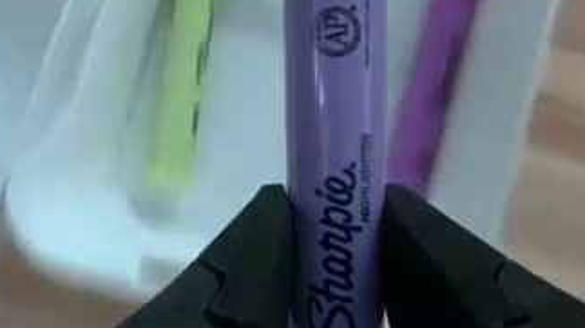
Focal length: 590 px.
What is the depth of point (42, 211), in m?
0.170
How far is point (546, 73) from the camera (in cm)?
24.7
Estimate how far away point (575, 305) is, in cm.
6.3
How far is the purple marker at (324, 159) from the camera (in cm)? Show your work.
Physical size: about 1.5 cm
Edge pixels: (288, 159), (384, 159)
Size in pixels = 384 - 288 = 96 px
Depth = focal length * physical size / size in pixels = 590 * 1.5 / 96 = 9.2 cm
